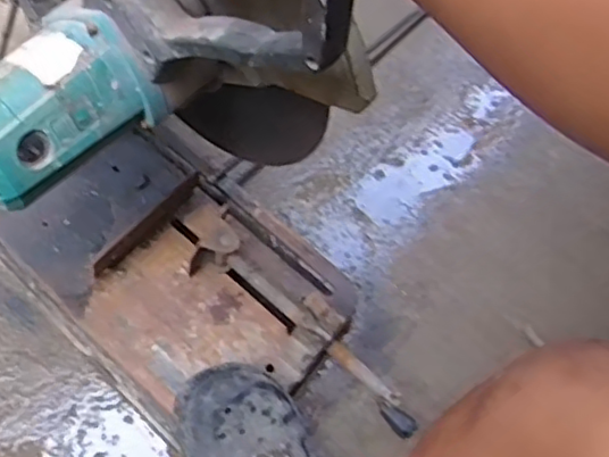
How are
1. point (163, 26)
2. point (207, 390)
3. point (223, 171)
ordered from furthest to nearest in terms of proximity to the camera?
point (223, 171), point (207, 390), point (163, 26)

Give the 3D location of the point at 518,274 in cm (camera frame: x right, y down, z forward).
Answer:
(26.8, 5.4, 95.7)

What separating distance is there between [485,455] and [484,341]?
48.6 cm

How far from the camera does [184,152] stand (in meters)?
0.855

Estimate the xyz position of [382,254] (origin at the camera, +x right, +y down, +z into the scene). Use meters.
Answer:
(0.096, 0.030, 0.938)

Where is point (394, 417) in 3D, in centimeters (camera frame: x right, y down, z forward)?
(9.2, 20.2, 80.9)

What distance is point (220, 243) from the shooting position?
75.4cm

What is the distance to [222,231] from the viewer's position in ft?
2.465

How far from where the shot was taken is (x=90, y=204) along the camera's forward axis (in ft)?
2.635

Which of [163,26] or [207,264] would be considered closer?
[163,26]

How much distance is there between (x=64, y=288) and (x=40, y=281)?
3.3cm

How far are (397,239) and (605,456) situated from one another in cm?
60.1

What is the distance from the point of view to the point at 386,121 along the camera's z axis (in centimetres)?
104.5

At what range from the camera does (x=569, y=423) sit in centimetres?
37.5

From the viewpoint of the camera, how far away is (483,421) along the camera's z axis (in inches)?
17.20

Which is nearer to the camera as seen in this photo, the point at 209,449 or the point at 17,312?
the point at 209,449

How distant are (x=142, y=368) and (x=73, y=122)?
33.2 centimetres

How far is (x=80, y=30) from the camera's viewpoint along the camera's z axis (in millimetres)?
510

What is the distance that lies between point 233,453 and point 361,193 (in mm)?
422

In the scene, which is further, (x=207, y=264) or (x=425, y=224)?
(x=425, y=224)

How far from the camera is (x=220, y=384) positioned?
2.209 feet

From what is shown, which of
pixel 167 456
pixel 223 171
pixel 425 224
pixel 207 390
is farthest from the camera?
pixel 425 224

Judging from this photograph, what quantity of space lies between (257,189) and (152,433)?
0.331 metres
